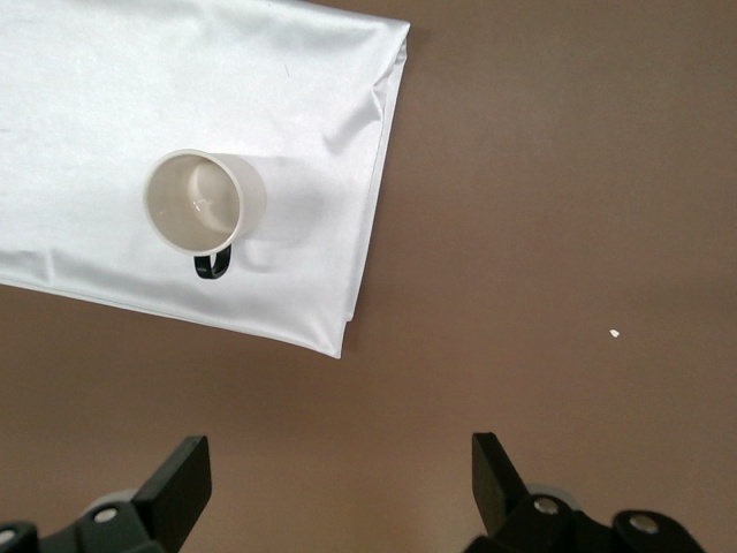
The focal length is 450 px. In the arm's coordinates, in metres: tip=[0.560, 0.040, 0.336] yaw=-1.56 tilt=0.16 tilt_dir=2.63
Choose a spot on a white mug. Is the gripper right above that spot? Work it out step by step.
White mug: pixel (204, 201)
Going straight down, the gripper lands at: (383, 254)
Offset right in the picture ≈ -0.193 m
Offset up in the picture ≈ 0.060 m
Picture right, in the arm's axes = (cos(yaw), sin(yaw)) = (cos(-1.56), sin(-1.56)) = (0.011, -1.000)
Picture up, in the arm's axes = (-sin(yaw), cos(yaw)) = (1.000, 0.011)
Move = offset right × picture right + offset up × picture up = -0.193 × (0.011, -1.000) + 0.060 × (1.000, 0.011) = (0.058, 0.194) m
Target = tip + move = (0.560, 0.040) + (0.058, 0.194) = (0.618, 0.234) m
Length of the move = √(0.058² + 0.194²) = 0.202 m
Lined up (within 0.02 m)? 0.202 ≥ 0.02, so no
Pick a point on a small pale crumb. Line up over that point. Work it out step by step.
Small pale crumb: pixel (614, 334)
Going straight down, the gripper lands at: (383, 254)
Offset right in the picture ≈ 0.260 m
Offset up in the picture ≈ -0.092 m
Picture right, in the arm's axes = (cos(yaw), sin(yaw)) = (cos(-1.56), sin(-1.56)) = (0.011, -1.000)
Picture up, in the arm's axes = (-sin(yaw), cos(yaw)) = (1.000, 0.011)
Move = offset right × picture right + offset up × picture up = 0.260 × (0.011, -1.000) + (-0.092) × (1.000, 0.011) = (-0.089, -0.261) m
Target = tip + move = (0.560, 0.040) + (-0.089, -0.261) = (0.471, -0.221) m
Length of the move = √((-0.089)² + (-0.261)²) = 0.276 m
Lined up before the move (within 0.02 m)? 0.276 ≥ 0.02, so no
